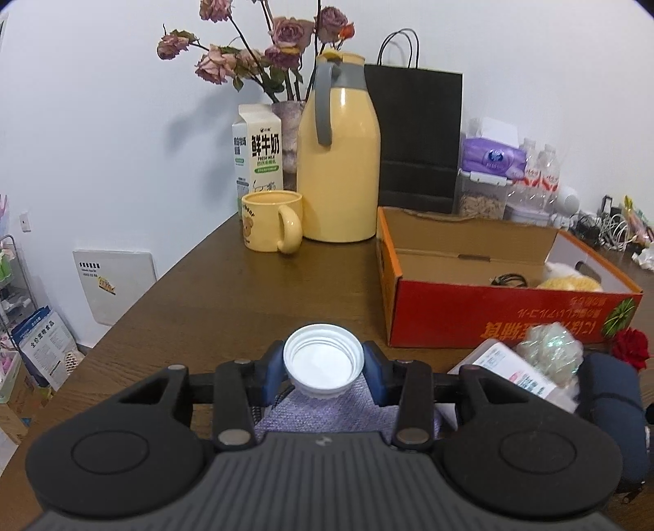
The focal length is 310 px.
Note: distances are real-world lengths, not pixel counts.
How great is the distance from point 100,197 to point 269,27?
725 millimetres

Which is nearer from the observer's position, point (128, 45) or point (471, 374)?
point (471, 374)

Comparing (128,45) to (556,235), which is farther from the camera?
(128,45)

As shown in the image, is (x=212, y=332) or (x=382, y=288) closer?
(x=212, y=332)

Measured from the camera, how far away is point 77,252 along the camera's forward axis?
86.9 cm

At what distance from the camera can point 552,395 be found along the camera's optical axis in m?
0.135

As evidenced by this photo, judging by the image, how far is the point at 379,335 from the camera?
283 millimetres

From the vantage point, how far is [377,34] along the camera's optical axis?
0.528 m

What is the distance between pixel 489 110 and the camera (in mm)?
572

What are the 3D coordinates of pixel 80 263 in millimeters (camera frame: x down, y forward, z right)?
(-37, 887, -930)

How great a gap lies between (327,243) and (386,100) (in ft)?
1.014

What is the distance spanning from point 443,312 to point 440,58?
0.624 meters

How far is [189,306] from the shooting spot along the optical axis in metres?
0.319

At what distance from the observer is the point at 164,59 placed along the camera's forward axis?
435 millimetres

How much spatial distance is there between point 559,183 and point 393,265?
2.359 ft

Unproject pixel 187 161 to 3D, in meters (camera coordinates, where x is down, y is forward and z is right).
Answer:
(-0.292, 0.707, -0.363)

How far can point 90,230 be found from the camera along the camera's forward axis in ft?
2.719

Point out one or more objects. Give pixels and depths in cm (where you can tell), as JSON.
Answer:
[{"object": "black cable", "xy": [509, 280]}, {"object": "yellow thermos", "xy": [337, 163], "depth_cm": 43.4}, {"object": "red cardboard box", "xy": [502, 314], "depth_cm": 23.4}, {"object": "white bottle cap", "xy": [322, 360], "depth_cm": 13.6}, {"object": "purple cloth", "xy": [343, 413]}]
